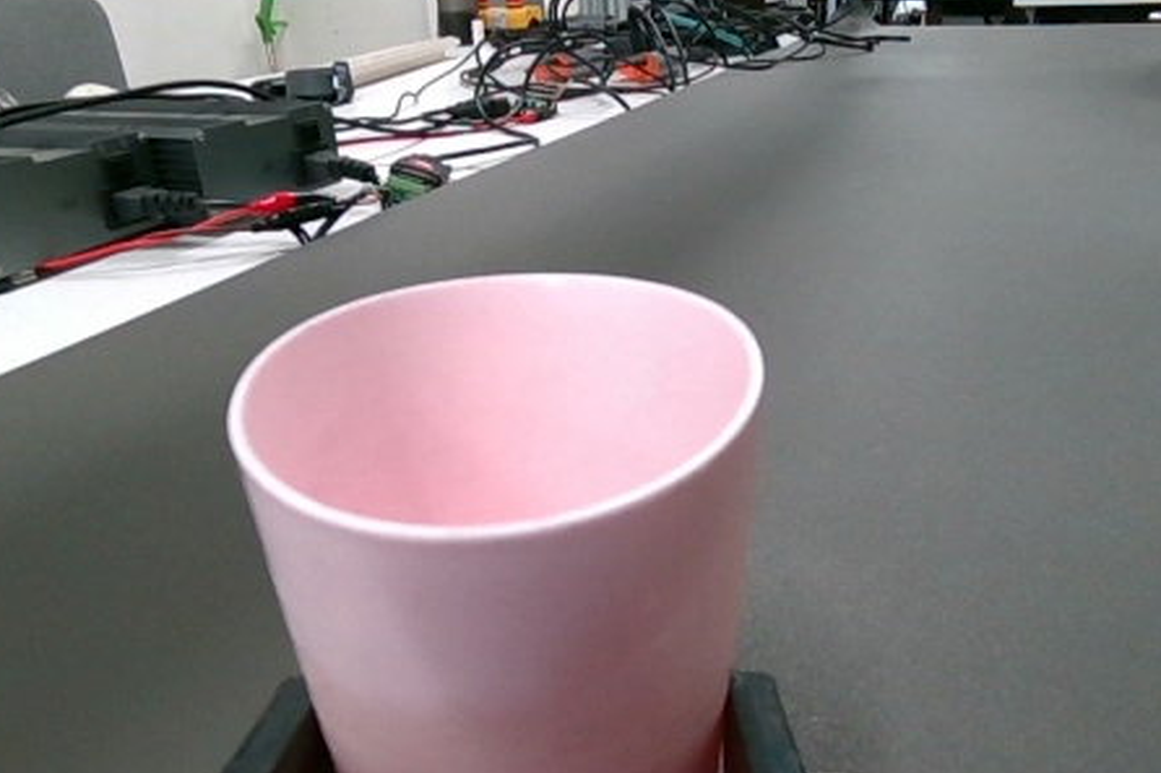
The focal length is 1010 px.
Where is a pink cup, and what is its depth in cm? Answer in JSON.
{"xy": [498, 469], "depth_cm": 16.3}
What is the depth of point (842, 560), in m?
0.235
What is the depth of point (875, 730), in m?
0.184
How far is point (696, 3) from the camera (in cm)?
133.7
